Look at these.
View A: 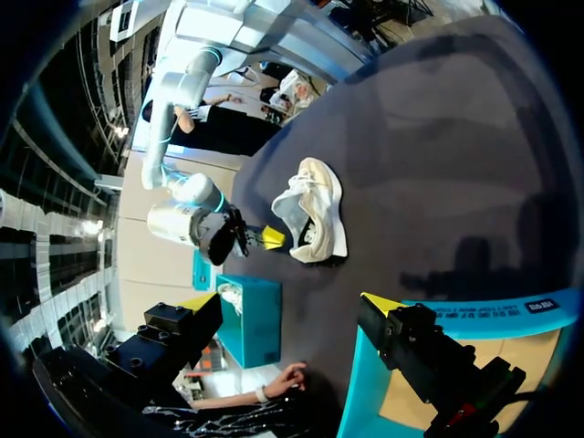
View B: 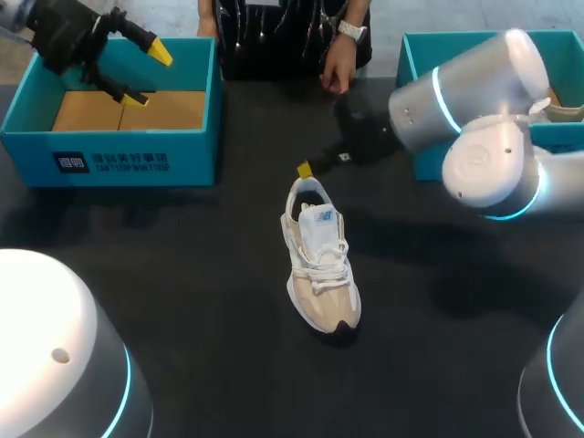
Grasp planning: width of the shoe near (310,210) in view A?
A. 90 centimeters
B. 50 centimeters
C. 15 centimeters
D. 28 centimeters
C. 15 centimeters
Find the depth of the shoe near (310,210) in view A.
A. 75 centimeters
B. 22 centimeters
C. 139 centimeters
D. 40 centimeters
D. 40 centimeters
